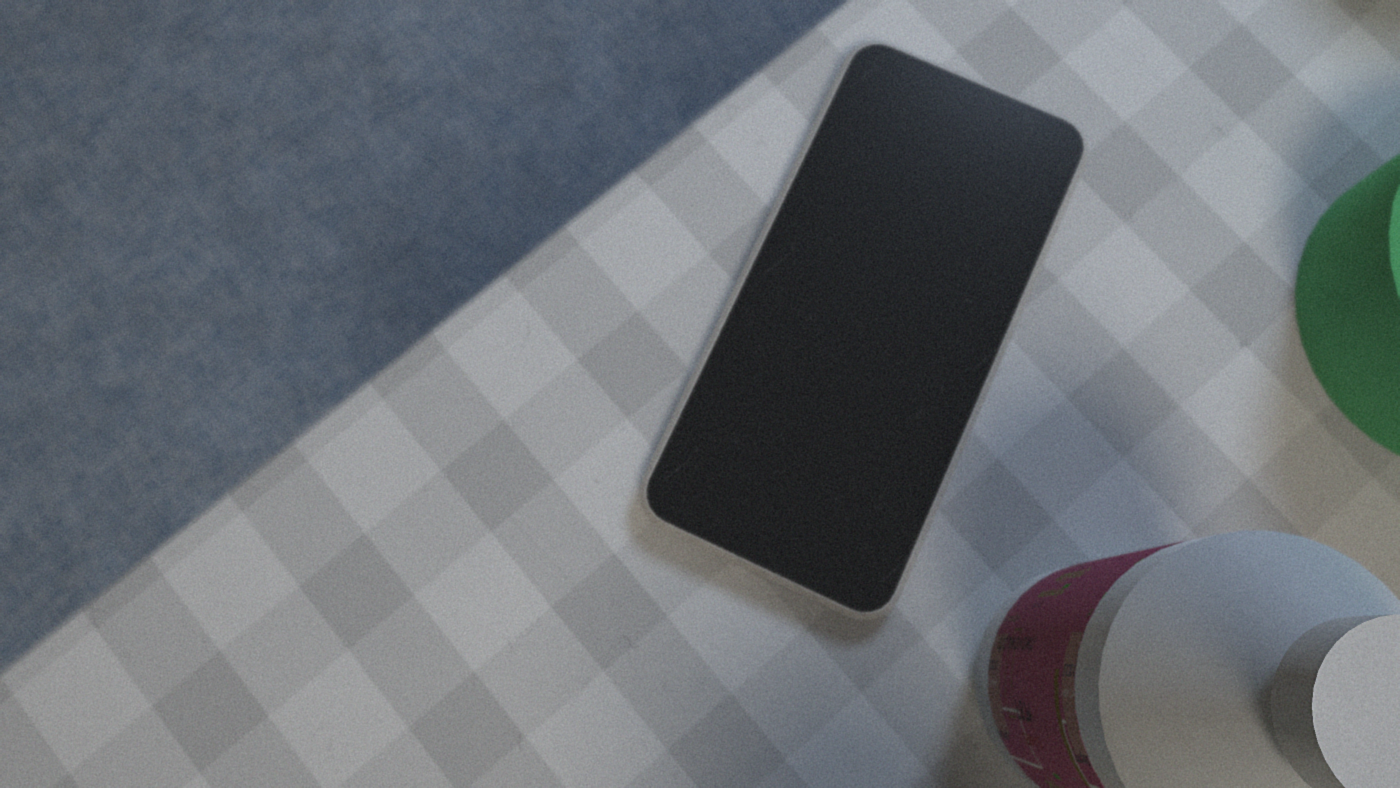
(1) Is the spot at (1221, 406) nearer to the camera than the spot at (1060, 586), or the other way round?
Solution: spot at (1060, 586)
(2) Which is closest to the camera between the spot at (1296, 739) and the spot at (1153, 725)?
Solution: spot at (1296, 739)
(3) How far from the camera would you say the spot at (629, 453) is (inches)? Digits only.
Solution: 13.0
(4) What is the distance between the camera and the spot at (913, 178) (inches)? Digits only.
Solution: 13.3
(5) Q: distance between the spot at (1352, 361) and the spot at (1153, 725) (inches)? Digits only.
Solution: 6.2
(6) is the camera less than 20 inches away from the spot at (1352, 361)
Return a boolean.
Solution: true
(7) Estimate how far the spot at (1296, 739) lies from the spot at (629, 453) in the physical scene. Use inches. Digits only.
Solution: 7.5
